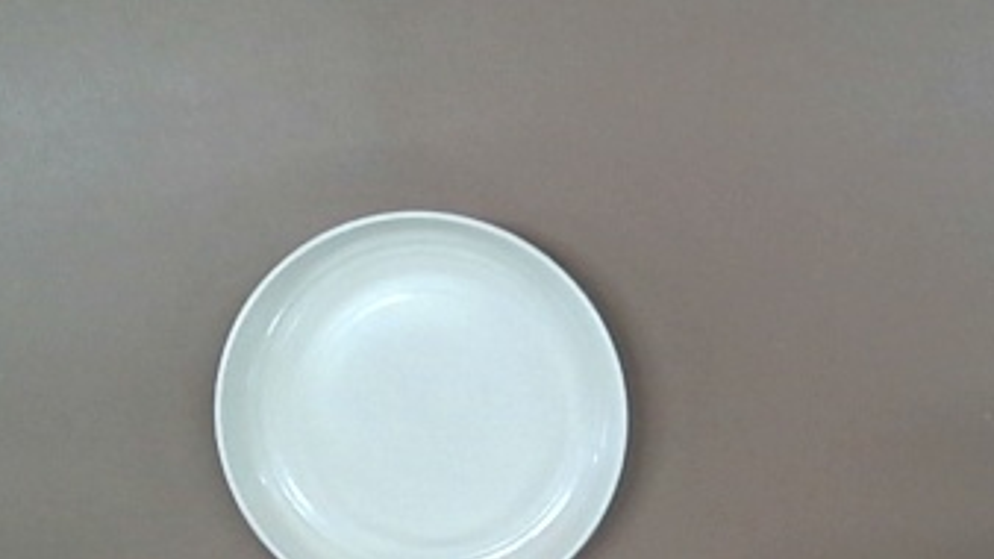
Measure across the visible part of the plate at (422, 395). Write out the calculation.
Physical size: about 19.8 cm
Edges: (216, 414), (624, 414)
Size in the image = 624 - 216 = 408 px
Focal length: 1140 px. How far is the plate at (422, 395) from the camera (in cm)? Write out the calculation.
Distance from the camera = focal length * physical size / size in the image = 1140 * 19.8 / 408 = 55.3 cm
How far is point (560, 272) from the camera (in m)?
0.54
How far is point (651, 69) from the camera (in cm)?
54.4
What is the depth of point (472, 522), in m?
0.57
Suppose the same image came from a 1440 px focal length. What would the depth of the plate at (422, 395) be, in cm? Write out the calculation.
Distance from the camera = focal length * physical size / size in the image = 1440 * 19.8 / 408 = 69.9 cm
